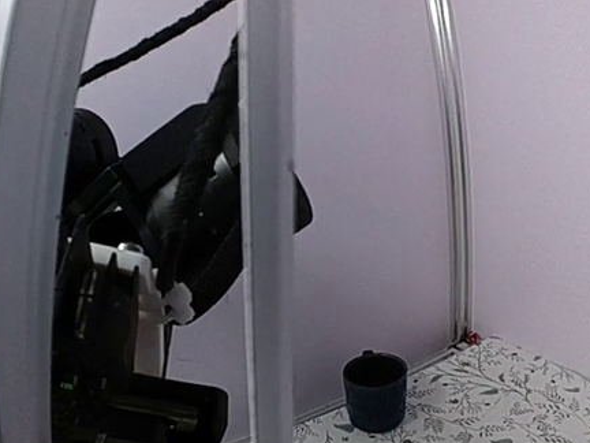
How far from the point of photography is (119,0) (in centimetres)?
50.8

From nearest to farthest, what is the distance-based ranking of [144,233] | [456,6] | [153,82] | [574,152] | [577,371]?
[144,233]
[153,82]
[574,152]
[577,371]
[456,6]

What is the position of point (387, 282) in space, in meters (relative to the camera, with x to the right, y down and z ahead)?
(0.154, 0.100, 0.762)

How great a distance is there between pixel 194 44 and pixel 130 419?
52.3 centimetres

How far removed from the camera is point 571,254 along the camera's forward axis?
0.621m

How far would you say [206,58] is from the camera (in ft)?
1.869

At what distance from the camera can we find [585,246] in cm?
59.6

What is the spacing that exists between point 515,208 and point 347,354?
1.205 ft

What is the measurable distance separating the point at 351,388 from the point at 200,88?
442mm

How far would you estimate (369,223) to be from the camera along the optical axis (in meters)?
0.727

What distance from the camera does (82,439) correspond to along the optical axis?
0.121 metres

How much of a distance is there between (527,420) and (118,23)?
0.758m

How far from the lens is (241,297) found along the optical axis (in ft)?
2.127

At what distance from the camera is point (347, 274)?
0.721m

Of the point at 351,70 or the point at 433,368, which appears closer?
the point at 351,70

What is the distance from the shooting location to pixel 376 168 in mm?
719

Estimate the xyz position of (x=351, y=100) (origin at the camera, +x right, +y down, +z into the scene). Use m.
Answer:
(0.085, -0.181, 0.680)

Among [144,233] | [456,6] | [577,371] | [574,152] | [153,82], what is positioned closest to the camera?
[144,233]

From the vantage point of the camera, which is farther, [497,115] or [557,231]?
[497,115]

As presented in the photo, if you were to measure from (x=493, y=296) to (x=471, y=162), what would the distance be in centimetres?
24.3

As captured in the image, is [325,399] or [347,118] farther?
[325,399]

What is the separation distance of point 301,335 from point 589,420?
0.454 metres

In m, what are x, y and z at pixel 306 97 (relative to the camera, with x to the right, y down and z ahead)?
(0.017, -0.175, 0.644)
